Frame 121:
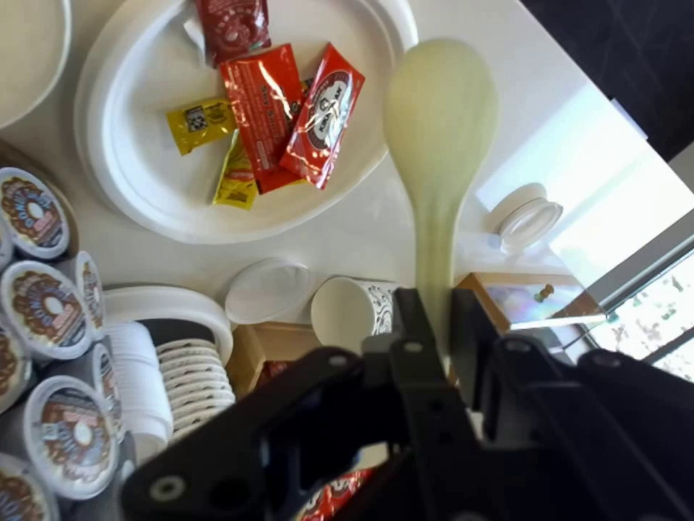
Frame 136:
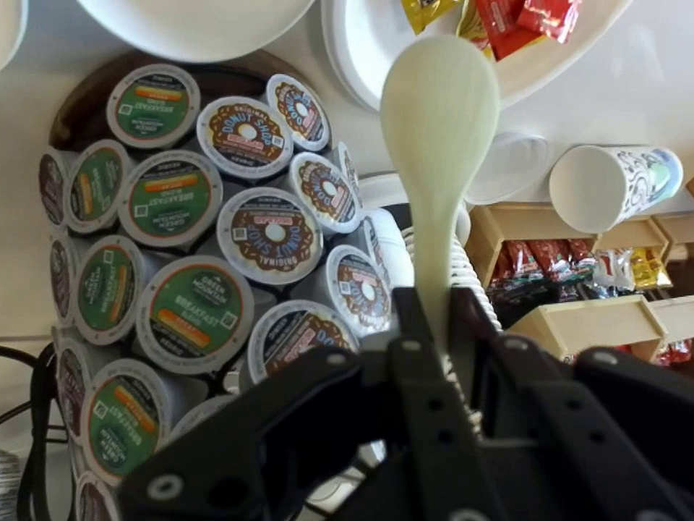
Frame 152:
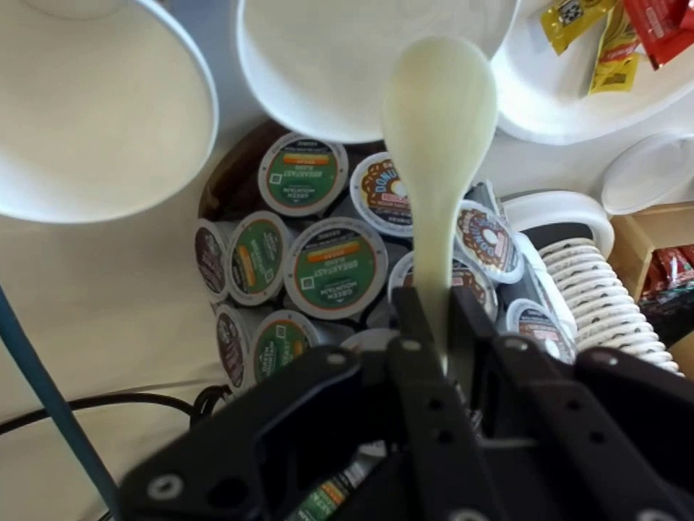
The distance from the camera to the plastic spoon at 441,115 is 0.169 m.
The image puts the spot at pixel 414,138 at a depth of 0.171 m.
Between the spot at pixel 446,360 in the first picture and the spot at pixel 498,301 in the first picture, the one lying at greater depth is the spot at pixel 498,301 in the first picture.
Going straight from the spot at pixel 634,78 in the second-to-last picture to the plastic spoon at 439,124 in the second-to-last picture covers 0.400 m.
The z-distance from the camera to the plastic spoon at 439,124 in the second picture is 0.169 m.
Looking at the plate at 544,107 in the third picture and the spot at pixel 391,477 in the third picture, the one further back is the plate at 544,107 in the third picture.
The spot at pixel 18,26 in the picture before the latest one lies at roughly 0.164 m from the camera.
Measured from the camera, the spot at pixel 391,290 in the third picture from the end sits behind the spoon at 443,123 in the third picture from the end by 0.442 m.
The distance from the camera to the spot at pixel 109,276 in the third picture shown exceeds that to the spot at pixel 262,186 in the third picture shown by 0.100 m.
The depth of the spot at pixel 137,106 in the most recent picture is 0.189 m.
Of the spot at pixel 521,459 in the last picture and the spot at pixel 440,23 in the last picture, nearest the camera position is the spot at pixel 521,459 in the last picture.
